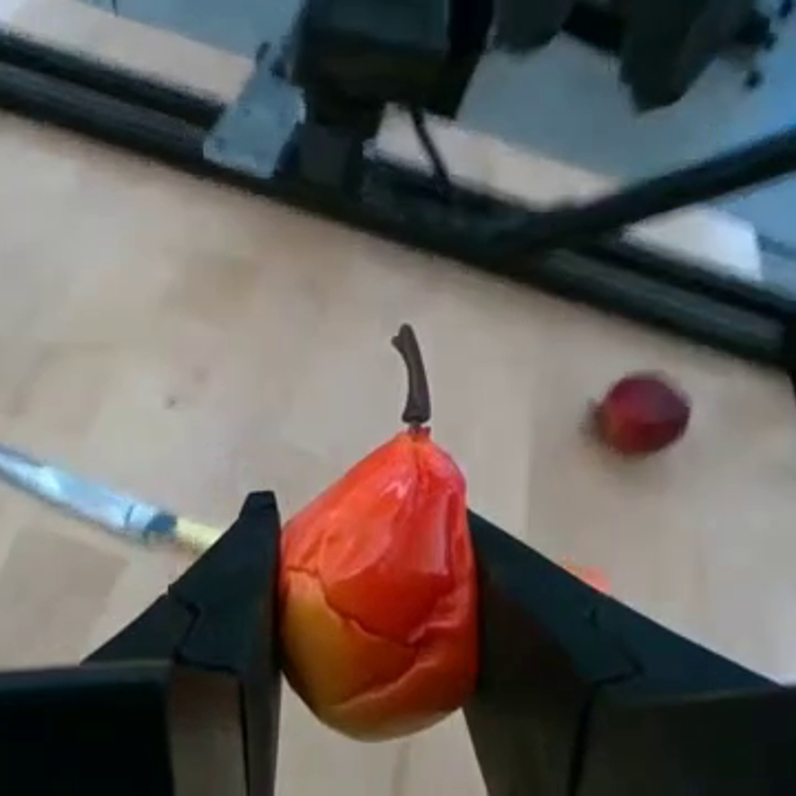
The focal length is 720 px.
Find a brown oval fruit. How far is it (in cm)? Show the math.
Location: (642, 410)
Edges: (612, 445), (671, 386)
Span in pixels = sqrt((671 - 612)^2 + (445 - 386)^2) = 83 px
Real span ≈ 4.7 cm
Distance = focal length * real span / span in pixels = 720 * 4.7 / 83 = 40.8 cm
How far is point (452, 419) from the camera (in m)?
0.415
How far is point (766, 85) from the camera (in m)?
2.933
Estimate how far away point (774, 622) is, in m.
0.373
